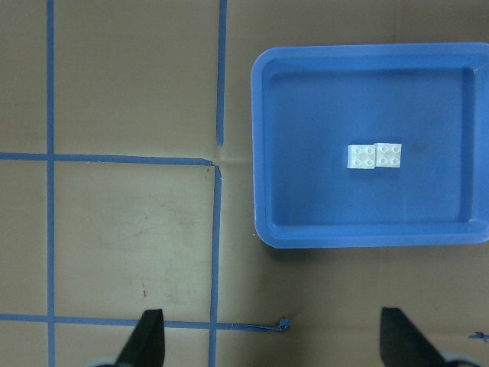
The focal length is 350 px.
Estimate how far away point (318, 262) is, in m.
0.510
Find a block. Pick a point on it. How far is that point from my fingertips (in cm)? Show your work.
Where the fingertips would meet: at (273, 311), depth ≈ 16.0 cm
Block: at (361, 154), depth ≈ 47.8 cm
Ahead = object depth - fingertip depth = 47.8 - 16.0 = 31.8 cm
Right of the fingertips ≈ 14.1 cm
Down from the fingertips ≈ -9.6 cm
Distance = √(ahead² + right² + down²) = √(31.8² + 14.1² + (-9.6)²) = 36.1 cm
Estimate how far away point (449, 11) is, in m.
0.481
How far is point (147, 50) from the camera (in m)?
0.491
